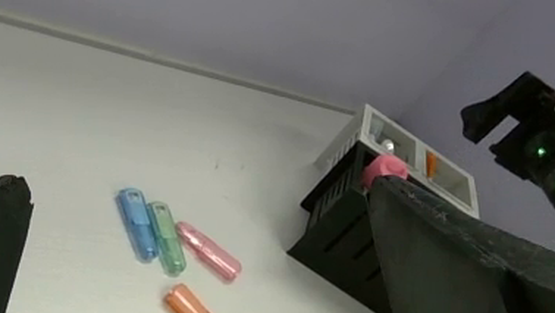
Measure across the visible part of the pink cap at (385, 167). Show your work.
True span ≈ 4.8 cm
Edges: (363, 174), (404, 163)
Apparent span = sqrt((404 - 363)^2 + (174 - 163)^2) = 42 px
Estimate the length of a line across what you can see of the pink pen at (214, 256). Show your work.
True span ≈ 8.3 cm
Edges: (176, 226), (237, 274)
Apparent span = sqrt((237 - 176)^2 + (274 - 226)^2) = 78 px
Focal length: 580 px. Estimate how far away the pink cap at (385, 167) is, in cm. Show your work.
Depth = focal length * true span / apparent span = 580 * 4.8 / 42 = 66.3 cm
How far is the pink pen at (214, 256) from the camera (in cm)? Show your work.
Depth = focal length * true span / apparent span = 580 * 8.3 / 78 = 61.7 cm
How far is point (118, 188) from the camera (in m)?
0.62
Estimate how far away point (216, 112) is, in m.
0.84
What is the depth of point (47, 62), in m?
0.72
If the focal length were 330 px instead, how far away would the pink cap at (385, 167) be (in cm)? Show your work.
Depth = focal length * true span / apparent span = 330 * 4.8 / 42 = 37.7 cm
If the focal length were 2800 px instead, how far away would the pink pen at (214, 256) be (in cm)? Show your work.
Depth = focal length * true span / apparent span = 2800 * 8.3 / 78 = 297.9 cm
